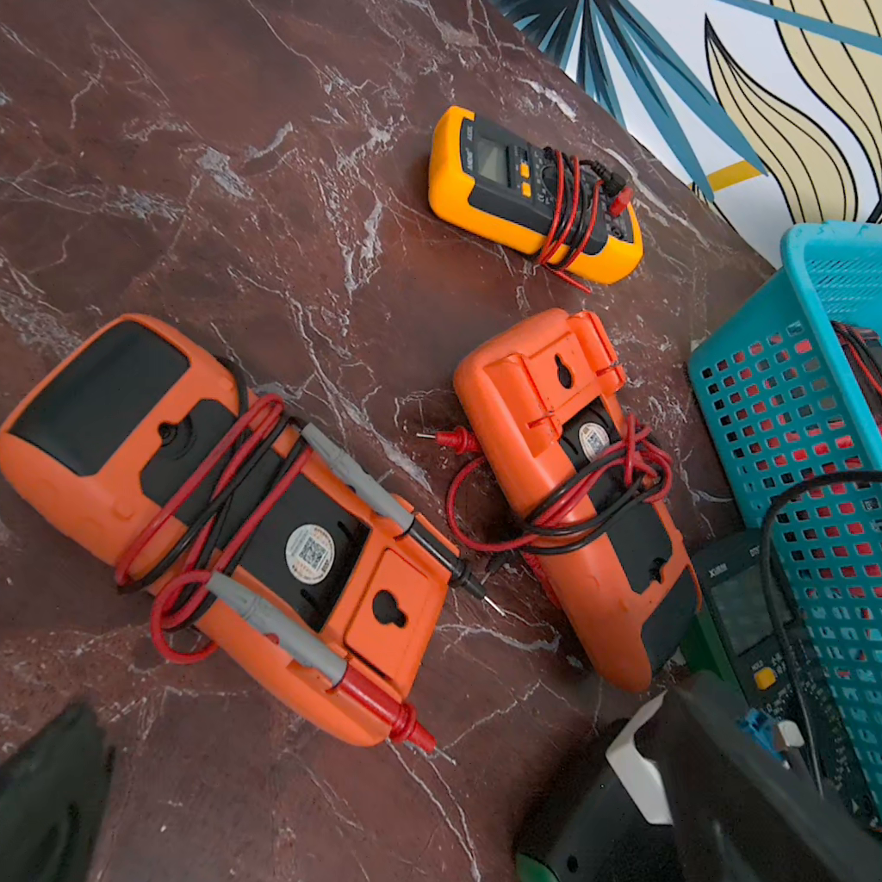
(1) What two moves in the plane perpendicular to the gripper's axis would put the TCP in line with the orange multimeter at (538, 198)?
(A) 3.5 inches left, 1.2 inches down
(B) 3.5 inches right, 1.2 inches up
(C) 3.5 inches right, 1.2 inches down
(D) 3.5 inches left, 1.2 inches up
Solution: (B)
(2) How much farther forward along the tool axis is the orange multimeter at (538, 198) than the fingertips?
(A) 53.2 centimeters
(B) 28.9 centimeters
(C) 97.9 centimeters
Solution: (B)
